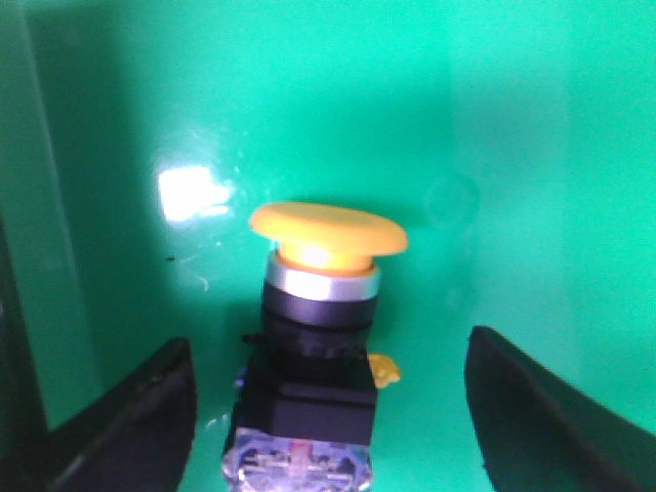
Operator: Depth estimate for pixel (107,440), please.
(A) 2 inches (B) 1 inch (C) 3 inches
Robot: C
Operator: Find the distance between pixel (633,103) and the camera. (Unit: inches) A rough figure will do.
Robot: 6 inches.
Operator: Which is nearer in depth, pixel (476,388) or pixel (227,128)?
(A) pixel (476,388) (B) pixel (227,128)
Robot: A
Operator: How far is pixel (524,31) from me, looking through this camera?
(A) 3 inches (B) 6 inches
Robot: B
